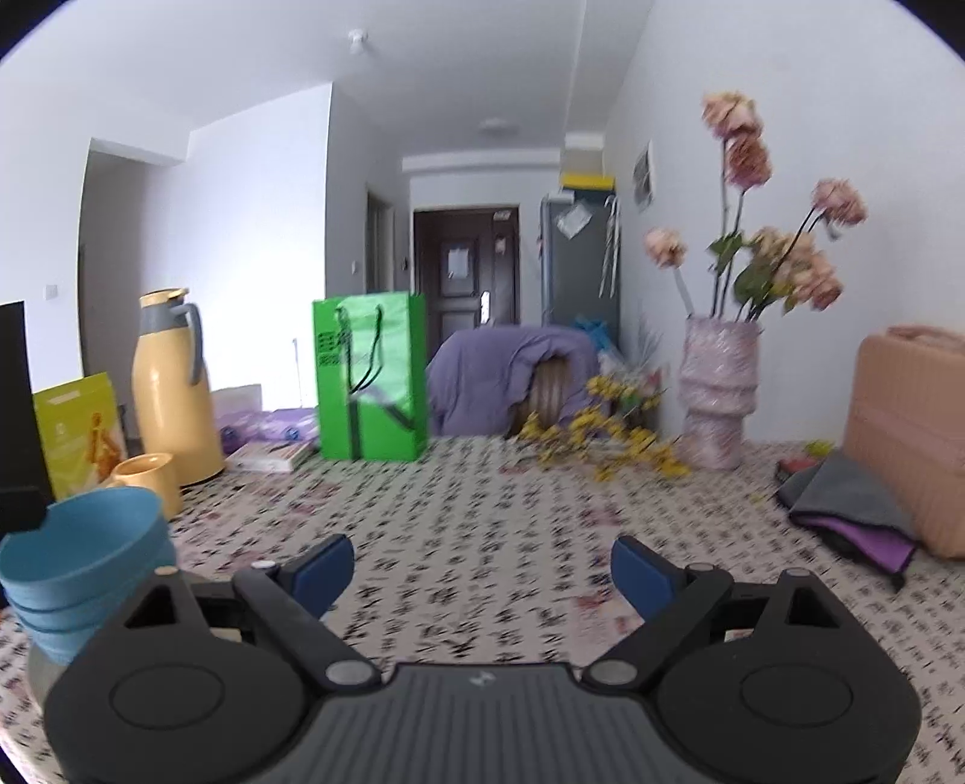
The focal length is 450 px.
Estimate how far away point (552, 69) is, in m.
2.245
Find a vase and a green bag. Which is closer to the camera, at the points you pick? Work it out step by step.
Vase: at (718, 371), depth ≈ 60.8 cm
Green bag: at (370, 341), depth ≈ 68.7 cm
Comparison: 60.8 < 68.7
Closer to the camera: vase
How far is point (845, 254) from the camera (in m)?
0.633
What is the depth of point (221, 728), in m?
0.039
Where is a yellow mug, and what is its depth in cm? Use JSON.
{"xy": [152, 472], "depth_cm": 46.6}
